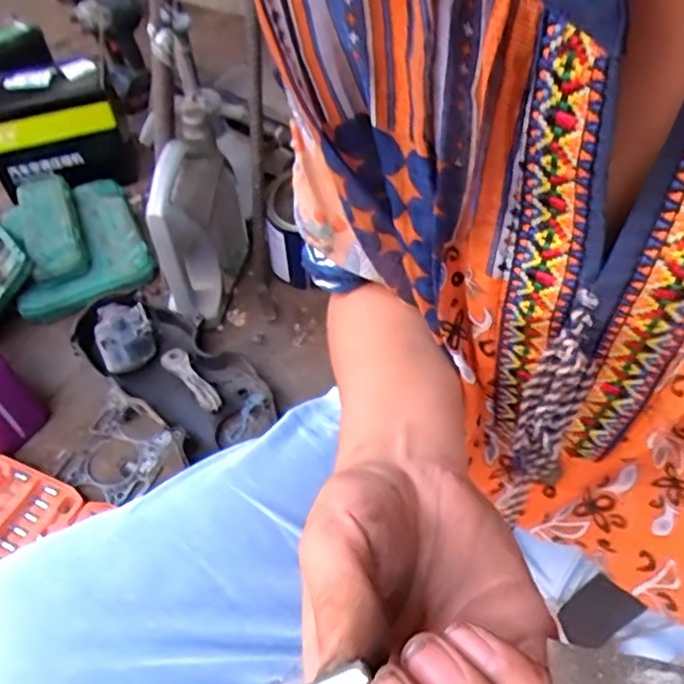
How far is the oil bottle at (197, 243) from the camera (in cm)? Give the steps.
Edges: (175, 139), (219, 319)
Real size ≈ 29.9 cm
Apparent size = √((219 - 175)² + (319 - 139)²) = 185 px
Focal length ≈ 590 px
Distance = focal length × real size / apparent size = 590 × 29.9 / 185 = 95.4 cm
